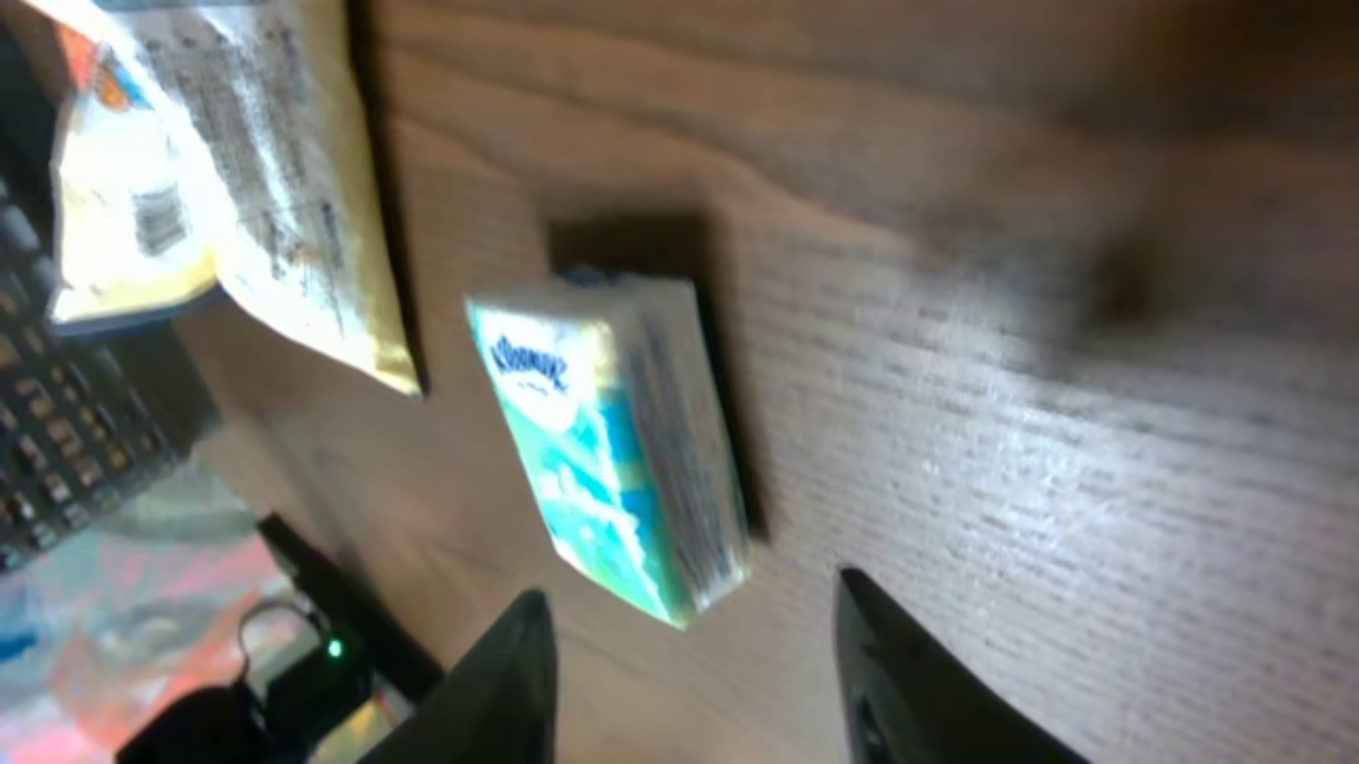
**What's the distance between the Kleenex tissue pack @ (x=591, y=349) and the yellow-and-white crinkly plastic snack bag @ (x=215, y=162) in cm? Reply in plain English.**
About 10.6cm.

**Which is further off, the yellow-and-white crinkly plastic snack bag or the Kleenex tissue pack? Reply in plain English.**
The yellow-and-white crinkly plastic snack bag, I'd say.

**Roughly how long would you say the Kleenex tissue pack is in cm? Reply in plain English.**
My estimate is 7.2cm.

